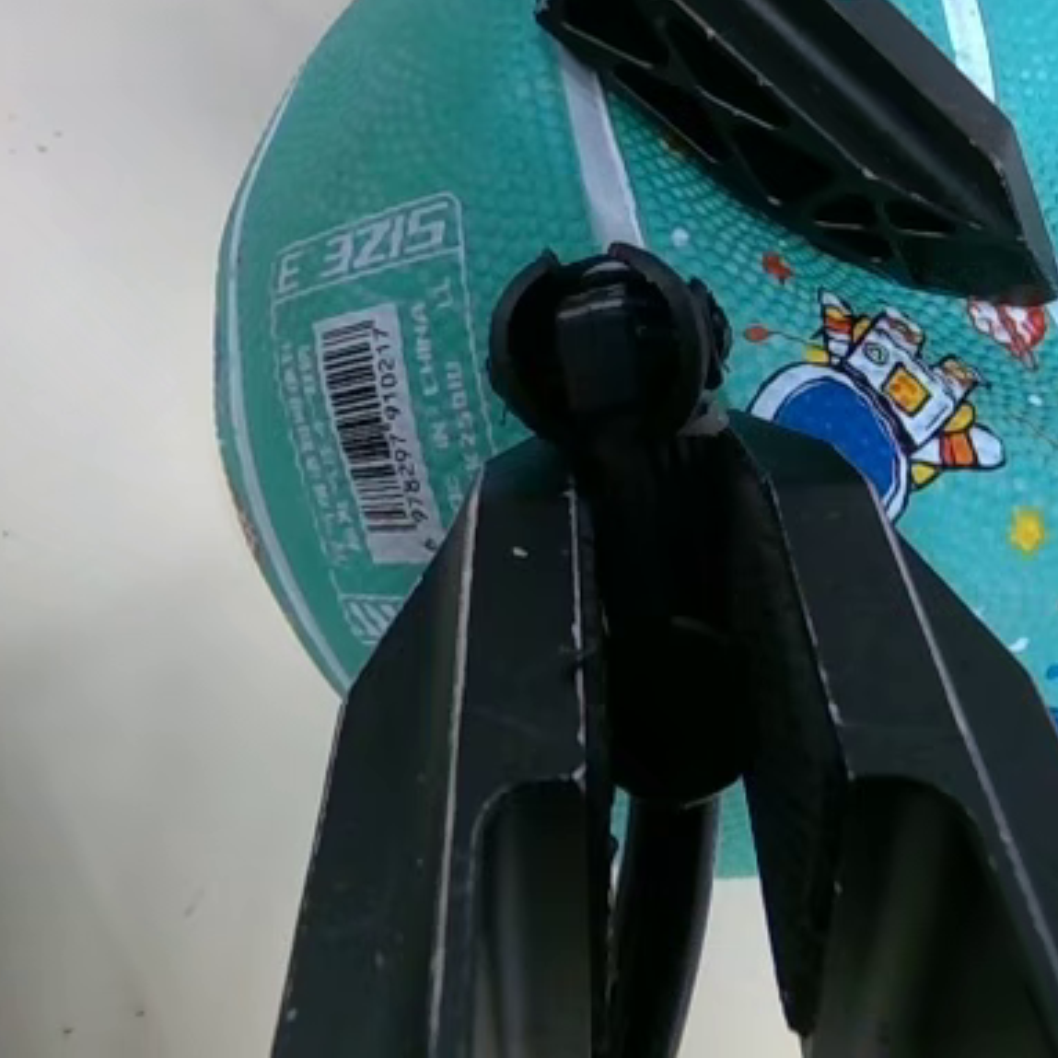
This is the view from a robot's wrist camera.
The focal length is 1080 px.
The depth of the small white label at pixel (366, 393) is 121 millimeters.
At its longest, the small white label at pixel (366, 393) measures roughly 29 millimeters.
